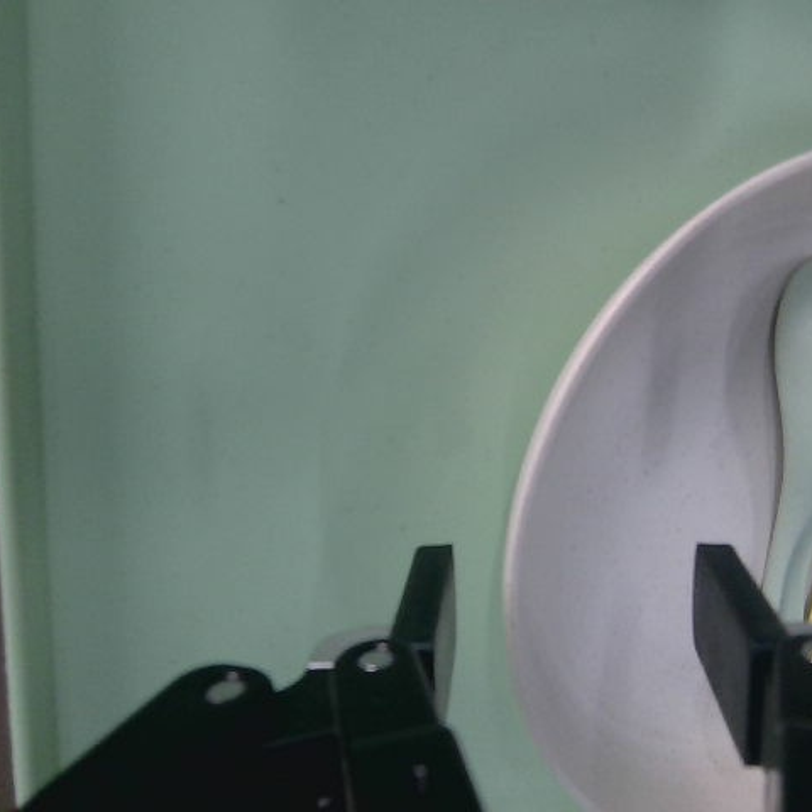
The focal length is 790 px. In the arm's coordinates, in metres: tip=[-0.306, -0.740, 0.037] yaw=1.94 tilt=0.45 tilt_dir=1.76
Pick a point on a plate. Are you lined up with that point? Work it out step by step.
Plate: pixel (653, 452)
Spot straight below the gripper: (525, 545)
Offset right in the picture ~ 0.037 m
Offset up in the picture ~ 0.016 m
Picture right, in the arm's axes = (cos(yaw), sin(yaw)) = (cos(1.94), sin(1.94)) = (-0.361, 0.933)
Picture up, in the arm's axes = (-sin(yaw), cos(yaw)) = (-0.933, -0.361)
Move = offset right * picture right + offset up * picture up = 0.037 * (-0.361, 0.933) + 0.016 * (-0.933, -0.361) = (-0.028, 0.029) m
Goal = tip + move = (-0.306, -0.740) + (-0.028, 0.029) = (-0.334, -0.711) m
Length of the move = sqrt((-0.028)**2 + 0.029**2) = 0.040 m
Lined up (within 0.02 m)? 0.040 >= 0.02, so no
